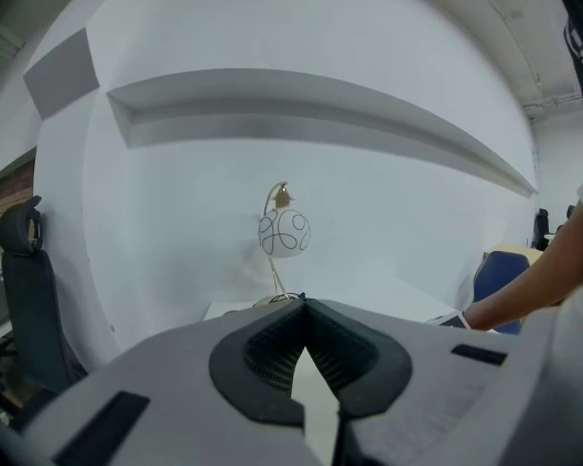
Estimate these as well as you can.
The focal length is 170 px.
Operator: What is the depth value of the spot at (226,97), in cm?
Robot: 42.7
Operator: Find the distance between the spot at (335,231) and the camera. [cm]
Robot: 59.3
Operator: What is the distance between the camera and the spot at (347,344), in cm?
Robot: 6.7
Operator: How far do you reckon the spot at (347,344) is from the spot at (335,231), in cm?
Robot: 54.6
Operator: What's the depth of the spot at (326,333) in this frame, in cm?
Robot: 8.2
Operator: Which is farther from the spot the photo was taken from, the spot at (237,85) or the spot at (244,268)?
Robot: spot at (244,268)
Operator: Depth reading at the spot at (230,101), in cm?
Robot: 44.0
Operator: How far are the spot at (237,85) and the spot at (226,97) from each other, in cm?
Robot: 8.0
